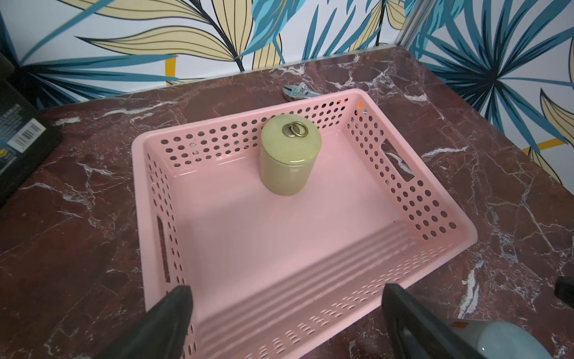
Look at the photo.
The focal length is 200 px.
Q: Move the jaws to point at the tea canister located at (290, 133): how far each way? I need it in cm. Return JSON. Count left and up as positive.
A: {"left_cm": -0.4, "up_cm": 2.2}
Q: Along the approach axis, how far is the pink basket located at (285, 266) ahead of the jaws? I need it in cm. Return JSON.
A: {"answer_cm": 12.6}
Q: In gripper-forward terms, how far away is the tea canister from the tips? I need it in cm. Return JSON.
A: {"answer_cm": 18.2}
